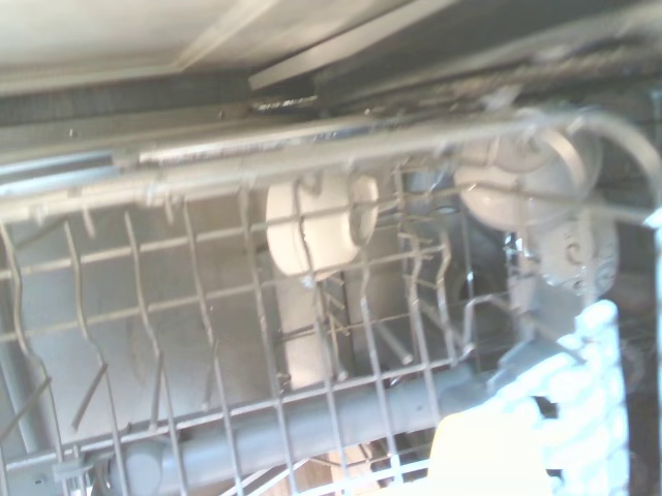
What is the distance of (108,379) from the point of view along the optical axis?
60.2 cm

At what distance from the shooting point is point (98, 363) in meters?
0.60

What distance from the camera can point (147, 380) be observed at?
0.63 meters

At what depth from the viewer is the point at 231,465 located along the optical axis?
0.38 meters

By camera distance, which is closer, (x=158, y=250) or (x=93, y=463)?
(x=93, y=463)

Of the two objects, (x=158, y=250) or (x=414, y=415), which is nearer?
(x=414, y=415)

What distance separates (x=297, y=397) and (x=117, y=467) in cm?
11.2

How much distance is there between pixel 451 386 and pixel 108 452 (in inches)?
8.40

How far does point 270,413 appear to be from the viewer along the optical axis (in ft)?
1.29

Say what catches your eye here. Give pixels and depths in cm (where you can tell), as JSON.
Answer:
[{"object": "rack", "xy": [207, 341], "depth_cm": 66.7}, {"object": "mug cup", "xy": [495, 456]}]

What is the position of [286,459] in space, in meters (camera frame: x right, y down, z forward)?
(-0.033, 0.126, 0.379)

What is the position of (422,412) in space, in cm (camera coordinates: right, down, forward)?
(5.2, 10.2, 39.4)

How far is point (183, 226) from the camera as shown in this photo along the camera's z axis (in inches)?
24.72

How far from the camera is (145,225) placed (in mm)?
616

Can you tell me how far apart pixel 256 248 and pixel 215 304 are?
7.4cm

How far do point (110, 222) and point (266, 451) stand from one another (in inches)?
12.38

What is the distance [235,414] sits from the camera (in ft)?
1.28
